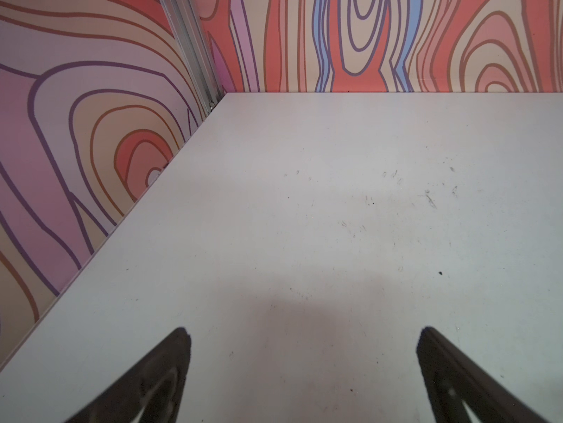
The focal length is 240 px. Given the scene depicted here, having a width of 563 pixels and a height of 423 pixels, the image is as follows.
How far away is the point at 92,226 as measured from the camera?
0.309 m

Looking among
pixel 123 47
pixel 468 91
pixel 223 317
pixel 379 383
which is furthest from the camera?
pixel 468 91

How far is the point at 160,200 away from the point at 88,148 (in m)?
0.105

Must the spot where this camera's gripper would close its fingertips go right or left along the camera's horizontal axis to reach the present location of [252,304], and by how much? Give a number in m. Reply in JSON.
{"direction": "left", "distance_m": 0.029}

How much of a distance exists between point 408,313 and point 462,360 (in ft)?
0.347

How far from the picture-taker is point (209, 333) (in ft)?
0.584

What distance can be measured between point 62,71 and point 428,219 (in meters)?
0.387

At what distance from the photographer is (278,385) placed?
0.150m

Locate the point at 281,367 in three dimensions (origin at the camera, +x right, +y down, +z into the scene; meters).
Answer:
(0.001, 0.094, 0.155)

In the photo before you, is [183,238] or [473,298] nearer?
[473,298]

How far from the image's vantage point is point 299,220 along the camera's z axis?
0.226 metres

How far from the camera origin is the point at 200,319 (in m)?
0.186

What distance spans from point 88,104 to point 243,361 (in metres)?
0.309

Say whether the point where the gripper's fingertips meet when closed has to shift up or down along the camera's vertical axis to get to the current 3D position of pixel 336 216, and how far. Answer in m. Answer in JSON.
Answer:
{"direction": "up", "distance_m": 0.045}

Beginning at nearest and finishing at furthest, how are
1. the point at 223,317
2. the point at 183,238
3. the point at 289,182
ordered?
the point at 223,317 < the point at 183,238 < the point at 289,182

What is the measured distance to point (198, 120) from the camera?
18.34 inches

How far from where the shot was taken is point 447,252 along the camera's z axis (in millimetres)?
179

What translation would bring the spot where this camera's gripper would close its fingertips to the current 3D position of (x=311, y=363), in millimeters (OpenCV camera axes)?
(12, 42, 59)

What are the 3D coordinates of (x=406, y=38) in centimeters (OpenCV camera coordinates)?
(18.6, -23.8, 32.9)

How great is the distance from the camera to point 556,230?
0.172 metres

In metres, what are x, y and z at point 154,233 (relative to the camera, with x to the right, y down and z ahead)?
(-0.124, 0.020, 0.249)

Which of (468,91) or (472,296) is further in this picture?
(468,91)

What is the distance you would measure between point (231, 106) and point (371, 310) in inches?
13.94

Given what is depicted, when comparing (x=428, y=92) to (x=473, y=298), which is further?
(x=428, y=92)

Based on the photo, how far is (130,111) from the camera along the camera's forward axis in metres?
0.336

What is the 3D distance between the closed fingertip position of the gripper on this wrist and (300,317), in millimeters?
80

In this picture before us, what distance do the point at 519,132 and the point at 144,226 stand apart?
43.0 cm
